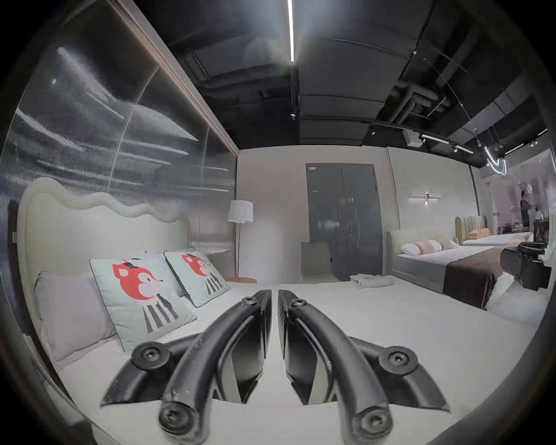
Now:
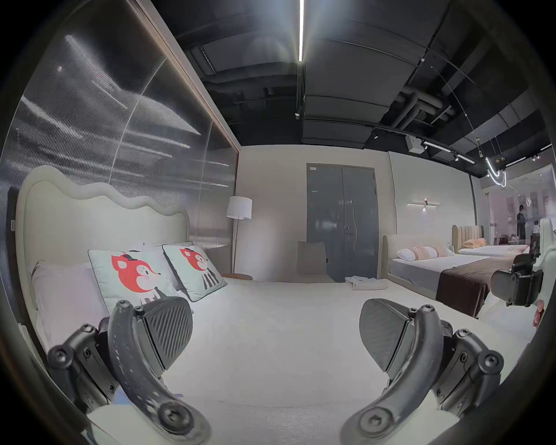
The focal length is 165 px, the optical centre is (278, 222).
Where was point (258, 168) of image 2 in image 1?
[257, 171]
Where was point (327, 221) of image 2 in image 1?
[330, 220]
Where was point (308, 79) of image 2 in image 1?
[302, 79]
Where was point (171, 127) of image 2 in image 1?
[168, 135]
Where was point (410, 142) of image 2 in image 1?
[408, 136]
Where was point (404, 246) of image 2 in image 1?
[409, 241]
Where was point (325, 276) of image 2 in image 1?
[330, 275]
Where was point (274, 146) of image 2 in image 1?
[272, 148]
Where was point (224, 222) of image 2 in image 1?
[226, 226]
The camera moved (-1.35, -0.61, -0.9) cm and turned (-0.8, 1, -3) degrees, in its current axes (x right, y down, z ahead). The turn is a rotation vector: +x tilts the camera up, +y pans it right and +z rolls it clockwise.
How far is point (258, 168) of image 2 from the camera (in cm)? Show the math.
In image 1: (257, 171)
Lens distortion: small
Without the rotation = (257, 171) rotated by (0.8, -1, 3) degrees = (257, 167)
Disparity in x = 257 − 258 = -1 px, too small to triangulate
Depth ≈ 314.7 cm
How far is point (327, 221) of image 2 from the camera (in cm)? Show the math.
In image 1: (330, 220)
Lens distortion: small
Without the rotation = (330, 220) rotated by (0.8, -1, 3) degrees = (327, 220)
Disparity in y = 220 − 221 = -1 px, too small to triangulate
Depth ≈ 295.4 cm
